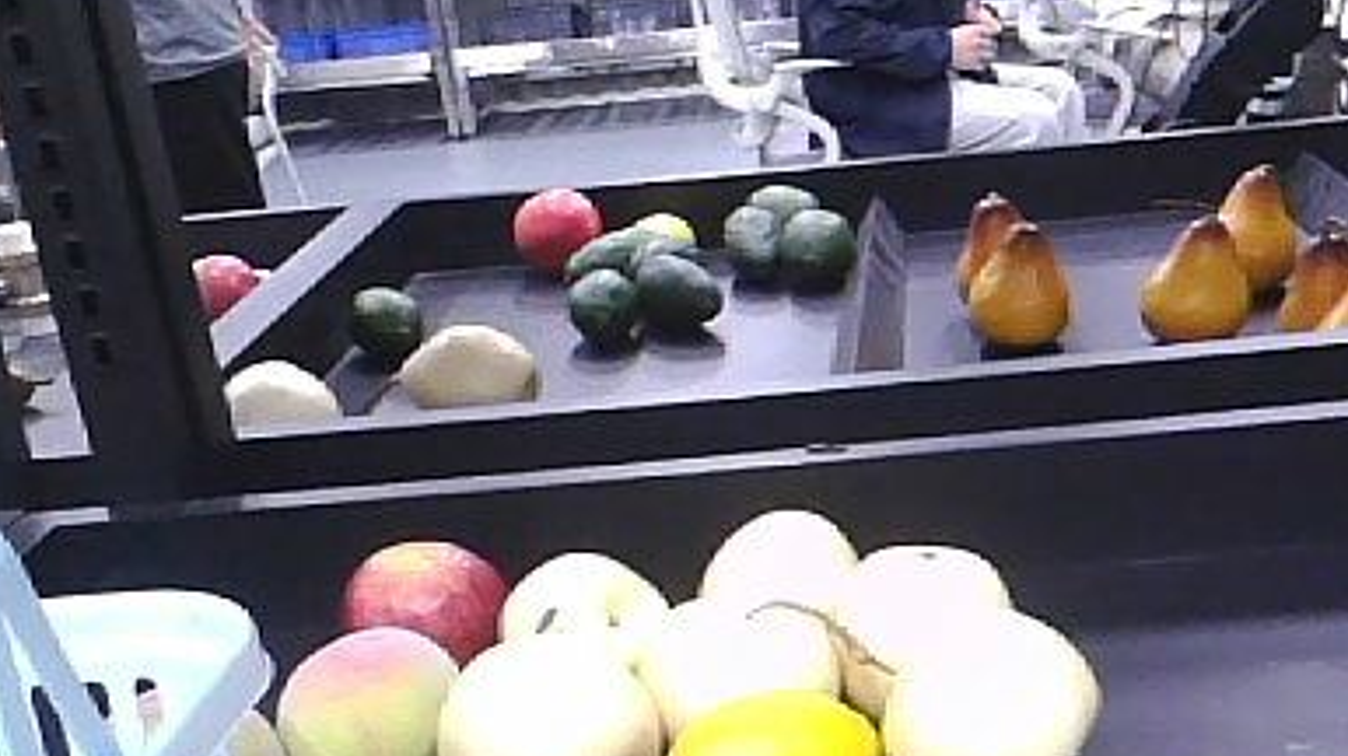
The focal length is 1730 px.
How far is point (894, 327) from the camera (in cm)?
131.7
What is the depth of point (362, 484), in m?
0.994
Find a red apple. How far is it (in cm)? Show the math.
Pixel: (554, 222)
Endpoints: (522, 255), (583, 198)
Span in pixels = sqrt((583 - 522)^2 + (255 - 198)^2) = 83 px
Physical span ≈ 7.6 cm
Distance from the camera = focal length * physical span / span in pixels = 1730 * 7.6 / 83 = 158.4 cm
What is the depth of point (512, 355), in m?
1.147
